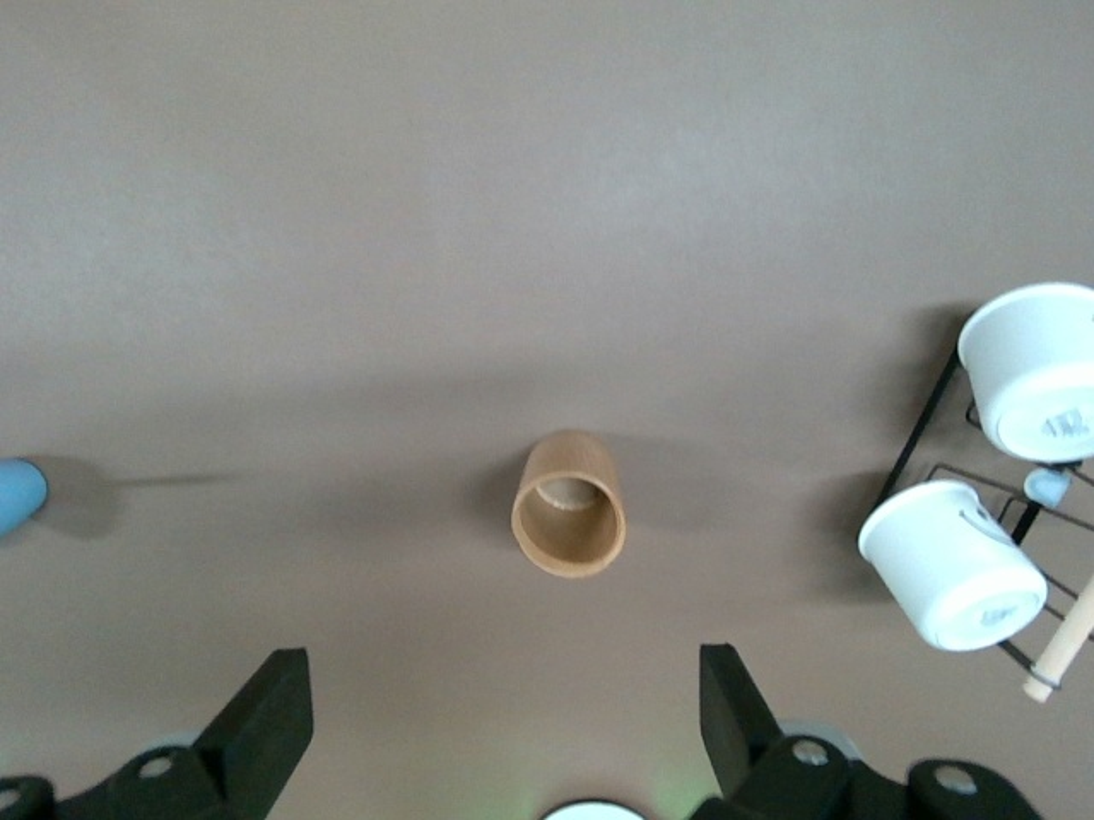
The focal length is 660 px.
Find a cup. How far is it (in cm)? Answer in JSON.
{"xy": [16, 496], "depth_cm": 57.5}
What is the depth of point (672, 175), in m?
0.534
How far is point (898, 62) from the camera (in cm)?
50.8
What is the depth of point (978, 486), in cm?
57.8
